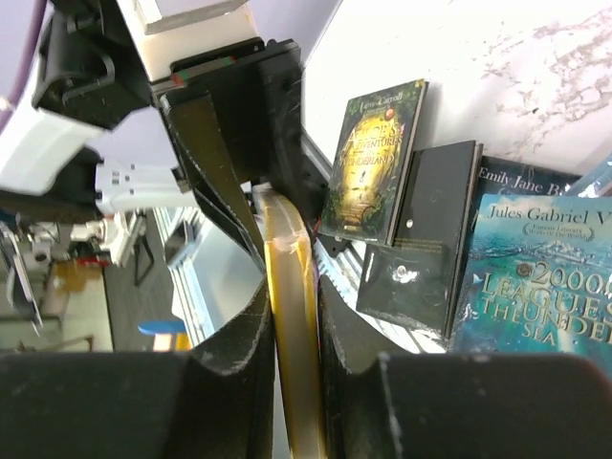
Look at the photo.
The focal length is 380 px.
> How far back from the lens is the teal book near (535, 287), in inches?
12.4 inches
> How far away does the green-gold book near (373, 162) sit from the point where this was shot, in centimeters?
51.1 centimeters
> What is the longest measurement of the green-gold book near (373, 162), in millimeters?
214 millimeters
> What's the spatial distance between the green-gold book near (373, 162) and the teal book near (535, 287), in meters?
0.263 meters
